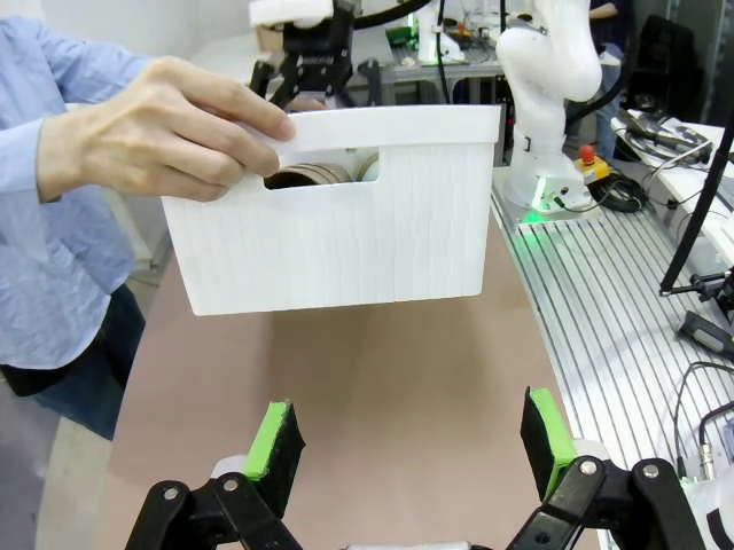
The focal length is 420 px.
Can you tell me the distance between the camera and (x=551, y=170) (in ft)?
2.831

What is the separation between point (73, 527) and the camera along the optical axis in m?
1.157

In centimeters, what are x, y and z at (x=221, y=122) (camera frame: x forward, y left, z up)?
(20.6, 8.1, 8.8)

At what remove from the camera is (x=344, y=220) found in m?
0.285

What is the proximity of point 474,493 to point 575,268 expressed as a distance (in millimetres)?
560

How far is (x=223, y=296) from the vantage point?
1.017 ft

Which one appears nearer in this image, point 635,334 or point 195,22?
point 635,334

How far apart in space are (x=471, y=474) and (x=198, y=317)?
0.458 m

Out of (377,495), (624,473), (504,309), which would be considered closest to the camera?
(624,473)

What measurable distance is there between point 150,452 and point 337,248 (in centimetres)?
39.7

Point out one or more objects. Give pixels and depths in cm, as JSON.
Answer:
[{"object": "basket", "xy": [345, 245], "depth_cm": 29.6}, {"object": "ribbed metal bench", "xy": [619, 311], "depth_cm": 70.1}]

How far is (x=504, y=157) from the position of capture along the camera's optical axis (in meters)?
2.143

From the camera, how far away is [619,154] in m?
2.295

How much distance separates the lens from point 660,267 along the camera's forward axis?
75.9 centimetres

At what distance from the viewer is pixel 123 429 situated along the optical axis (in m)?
0.485

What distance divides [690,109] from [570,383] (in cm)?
291.1

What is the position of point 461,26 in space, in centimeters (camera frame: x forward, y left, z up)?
(211.2, -54.6, 153.0)

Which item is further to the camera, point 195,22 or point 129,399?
point 195,22
